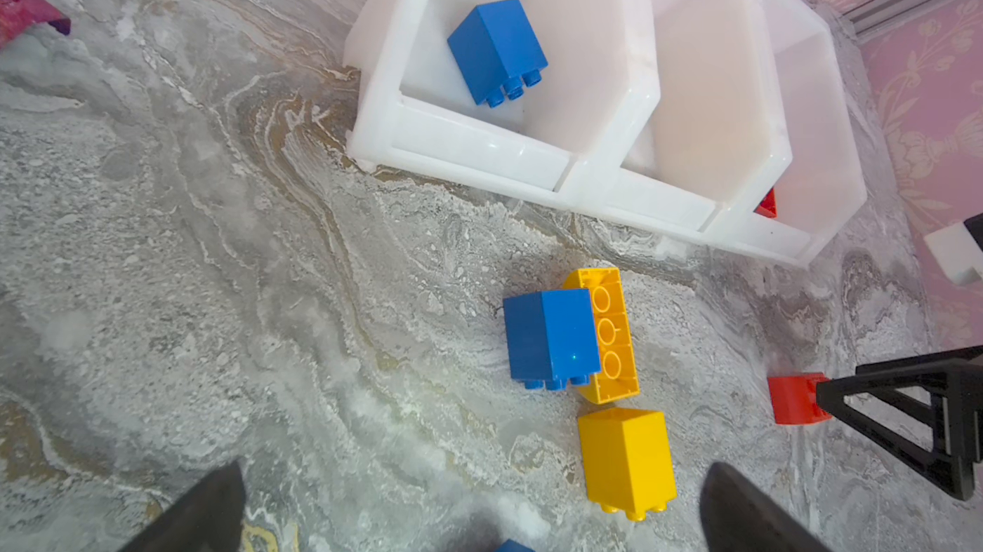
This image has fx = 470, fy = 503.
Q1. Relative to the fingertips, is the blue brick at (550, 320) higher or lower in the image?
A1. higher

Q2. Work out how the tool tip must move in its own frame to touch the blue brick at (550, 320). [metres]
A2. 0.036 metres to the right, 0.050 metres down and 0.115 metres forward

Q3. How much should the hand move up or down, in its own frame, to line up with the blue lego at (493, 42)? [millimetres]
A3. 56 millimetres up

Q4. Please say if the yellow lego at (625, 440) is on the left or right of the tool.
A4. right

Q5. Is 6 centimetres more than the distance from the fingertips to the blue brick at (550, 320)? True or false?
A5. false

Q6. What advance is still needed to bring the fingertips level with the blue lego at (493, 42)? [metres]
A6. 0.188 metres

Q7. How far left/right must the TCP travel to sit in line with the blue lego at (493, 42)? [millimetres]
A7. 11 millimetres to the right

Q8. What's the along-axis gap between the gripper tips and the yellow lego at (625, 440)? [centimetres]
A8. 9.7 centimetres

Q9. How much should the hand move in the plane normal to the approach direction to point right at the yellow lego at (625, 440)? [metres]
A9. 0.074 metres to the right and 0.104 metres down

